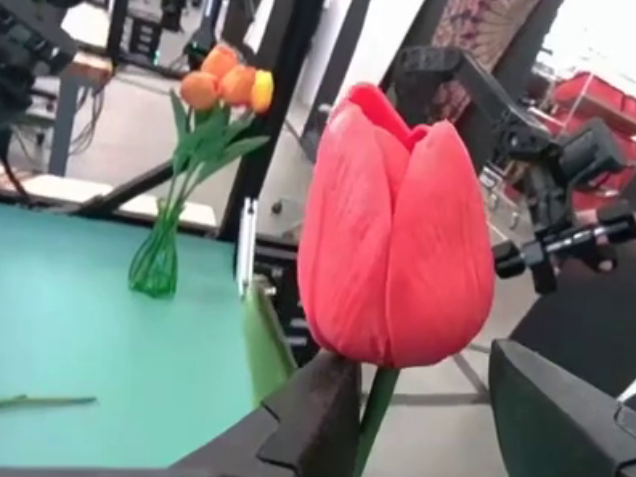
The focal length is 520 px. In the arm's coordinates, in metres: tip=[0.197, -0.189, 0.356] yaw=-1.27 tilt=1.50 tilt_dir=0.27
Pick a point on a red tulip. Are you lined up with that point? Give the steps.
Red tulip: at (395, 224)
Spot straight below the gripper: (432, 366)
Gap right in the image ≈ -0.020 m
Gap up in the image ≈ 0.000 m
Image right, in the arm's axes = (cos(yaw), sin(yaw)) = (cos(-1.27), sin(-1.27)) = (0.296, -0.955)
Image up, in the arm's axes = (-sin(yaw), cos(yaw)) = (0.955, 0.296)
Move = gap right × image right + gap up × image up = -0.020 × (0.296, -0.955) + 0.000 × (0.955, 0.296) = (-0.006, 0.019) m
Goal = tip + move = (0.197, -0.189) + (-0.006, 0.019) = (0.191, -0.170) m
Length of the move = √((-0.006)² + 0.019²) = 0.01992 m
Lined up (within 0.02 m)? 0.01992 < 0.02, so yes
